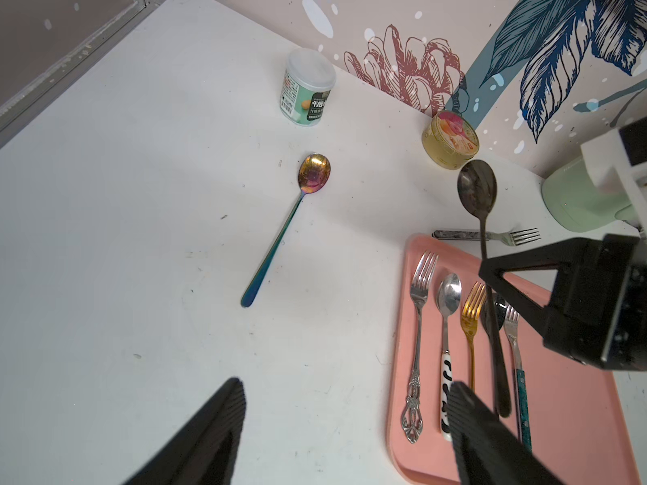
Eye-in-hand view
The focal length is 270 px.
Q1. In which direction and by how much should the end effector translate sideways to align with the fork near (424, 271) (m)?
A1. 0.103 meters right, roughly.

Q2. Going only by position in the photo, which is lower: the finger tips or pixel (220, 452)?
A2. Pixel (220, 452) is lower in the photo.

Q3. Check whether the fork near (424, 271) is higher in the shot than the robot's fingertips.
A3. Yes.

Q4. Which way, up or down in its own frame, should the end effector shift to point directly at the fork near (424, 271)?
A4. Shift down.

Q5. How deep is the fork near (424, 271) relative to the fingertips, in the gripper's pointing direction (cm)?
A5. 24.9 centimeters.

